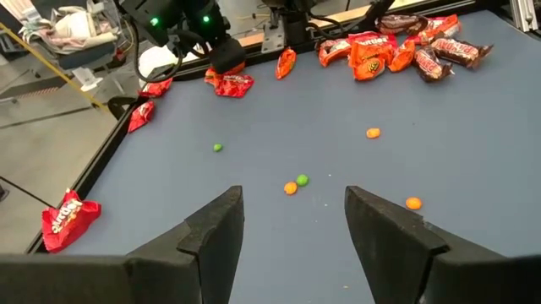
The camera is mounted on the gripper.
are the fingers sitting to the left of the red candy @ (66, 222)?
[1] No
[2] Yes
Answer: 1
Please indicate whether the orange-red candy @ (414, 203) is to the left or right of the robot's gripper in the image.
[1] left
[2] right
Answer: 2
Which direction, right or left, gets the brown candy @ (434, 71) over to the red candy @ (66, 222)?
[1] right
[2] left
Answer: 2
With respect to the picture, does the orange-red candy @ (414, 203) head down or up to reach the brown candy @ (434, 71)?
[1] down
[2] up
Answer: 2
